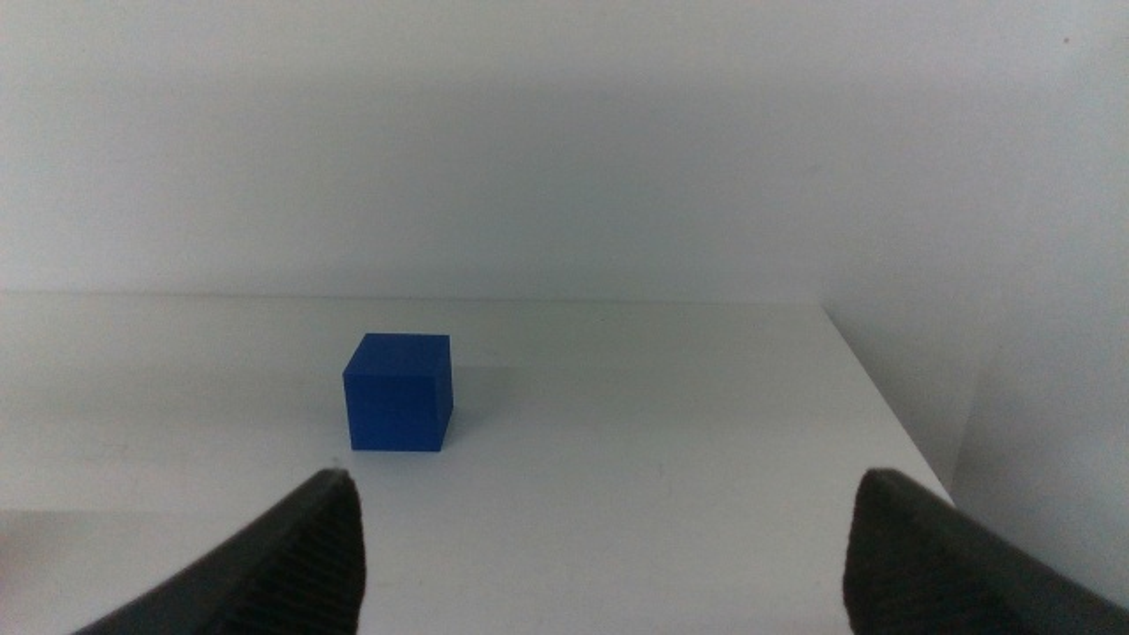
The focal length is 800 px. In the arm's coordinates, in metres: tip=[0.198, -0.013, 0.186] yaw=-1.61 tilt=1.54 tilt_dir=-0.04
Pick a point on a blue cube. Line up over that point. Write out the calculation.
Blue cube: at (401, 392)
Spot straight below the gripper: below the picture
Offset right in the picture ≈ -0.095 m
Offset up in the picture ≈ 0.293 m
Picture right, in the arm's axes = (cos(yaw), sin(yaw)) = (cos(-1.61), sin(-1.61)) = (-0.039, -0.999)
Picture up, in the arm's axes = (-sin(yaw), cos(yaw)) = (0.999, -0.039)
Move = offset right × picture right + offset up × picture up = -0.095 × (-0.039, -0.999) + 0.293 × (0.999, -0.039) = (0.296, 0.083) m
Target = tip + move = (0.198, -0.013) + (0.296, 0.083) = (0.494, 0.070) m
Distance to move = √(0.296² + 0.083²) = 0.307 m
Lined up before the move (within 0.02 m)? 0.307 ≥ 0.02, so no
